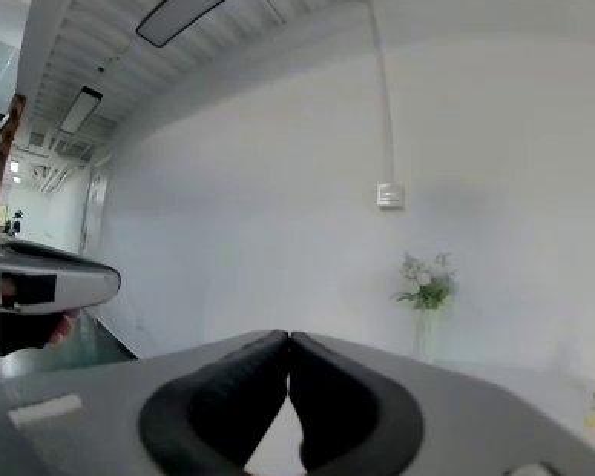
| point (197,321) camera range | 124.0 cm. |
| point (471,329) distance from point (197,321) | 130.3 cm. |
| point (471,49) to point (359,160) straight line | 70.7 cm. |
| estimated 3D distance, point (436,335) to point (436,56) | 107.4 cm. |
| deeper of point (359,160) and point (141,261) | Point (141,261). |
